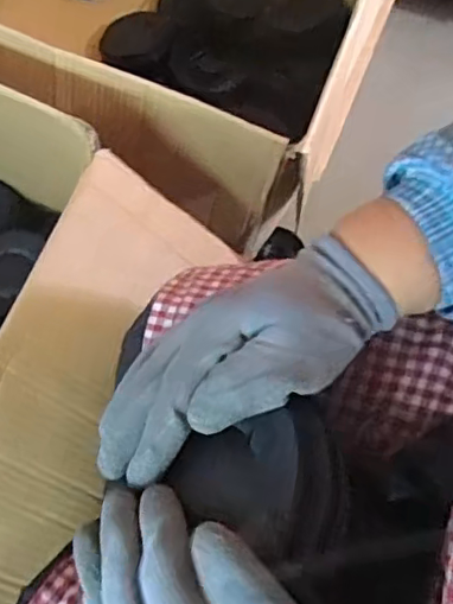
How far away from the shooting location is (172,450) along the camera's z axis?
332 mm

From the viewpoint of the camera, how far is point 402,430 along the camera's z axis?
39.8cm

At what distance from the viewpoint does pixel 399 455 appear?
0.389m

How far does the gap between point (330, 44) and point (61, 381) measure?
687mm

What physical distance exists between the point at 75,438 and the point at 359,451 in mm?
288

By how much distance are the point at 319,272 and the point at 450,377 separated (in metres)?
0.114

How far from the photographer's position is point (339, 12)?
101.3 centimetres

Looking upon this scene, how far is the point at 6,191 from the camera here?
842 mm

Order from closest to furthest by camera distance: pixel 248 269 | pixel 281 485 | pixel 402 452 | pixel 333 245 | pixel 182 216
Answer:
pixel 281 485 < pixel 333 245 < pixel 402 452 < pixel 248 269 < pixel 182 216

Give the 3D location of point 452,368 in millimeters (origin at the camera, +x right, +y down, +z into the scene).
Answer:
(127, 36, 409)

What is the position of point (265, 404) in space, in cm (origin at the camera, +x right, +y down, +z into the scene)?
(1.6, 4.5, 31.8)

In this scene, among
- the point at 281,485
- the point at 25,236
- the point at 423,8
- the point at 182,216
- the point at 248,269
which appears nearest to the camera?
the point at 281,485

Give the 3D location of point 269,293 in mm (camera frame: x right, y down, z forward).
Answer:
(20, -5, 337)

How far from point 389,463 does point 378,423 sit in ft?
0.079

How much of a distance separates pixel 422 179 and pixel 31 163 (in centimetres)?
51.4

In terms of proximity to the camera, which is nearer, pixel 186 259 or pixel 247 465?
pixel 247 465

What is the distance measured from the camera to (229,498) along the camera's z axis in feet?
1.067

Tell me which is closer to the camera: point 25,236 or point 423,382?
point 423,382

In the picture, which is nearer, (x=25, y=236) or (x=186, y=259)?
(x=186, y=259)

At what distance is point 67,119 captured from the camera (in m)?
0.614

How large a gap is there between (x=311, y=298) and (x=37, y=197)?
0.585m

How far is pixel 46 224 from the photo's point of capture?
0.780m

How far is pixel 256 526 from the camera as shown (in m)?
0.315
